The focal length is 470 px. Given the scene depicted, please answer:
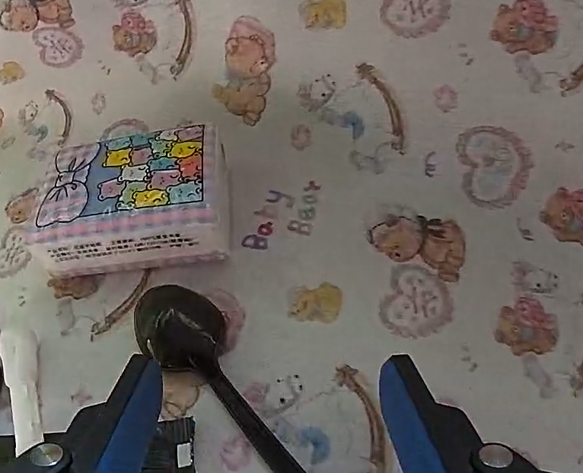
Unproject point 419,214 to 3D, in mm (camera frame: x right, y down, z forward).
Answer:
(51, -9, 181)

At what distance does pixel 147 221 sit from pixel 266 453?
0.08 meters

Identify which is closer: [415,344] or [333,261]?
[415,344]

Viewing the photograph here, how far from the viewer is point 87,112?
22.6 centimetres

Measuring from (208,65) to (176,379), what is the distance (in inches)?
5.34

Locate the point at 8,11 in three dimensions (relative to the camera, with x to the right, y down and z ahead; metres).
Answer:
(-0.130, -0.106, 0.170)

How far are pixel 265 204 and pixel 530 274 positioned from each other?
108 mm

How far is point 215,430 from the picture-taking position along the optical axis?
0.440 ft

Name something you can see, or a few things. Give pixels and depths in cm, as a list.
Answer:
- flat dark wrapper (166, 457): 12.5 cm
- black plastic spoon (260, 433): 13.1 cm
- small white tube (27, 377): 13.9 cm

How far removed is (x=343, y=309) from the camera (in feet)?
0.52

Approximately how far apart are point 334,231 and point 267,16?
0.09 metres

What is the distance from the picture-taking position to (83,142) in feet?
0.73

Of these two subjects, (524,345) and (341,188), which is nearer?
(524,345)

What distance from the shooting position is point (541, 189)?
6.98 inches

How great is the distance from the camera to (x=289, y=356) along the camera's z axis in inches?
5.84

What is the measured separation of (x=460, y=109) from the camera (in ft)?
0.56

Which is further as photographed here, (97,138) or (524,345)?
(97,138)

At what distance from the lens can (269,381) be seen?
0.14 metres
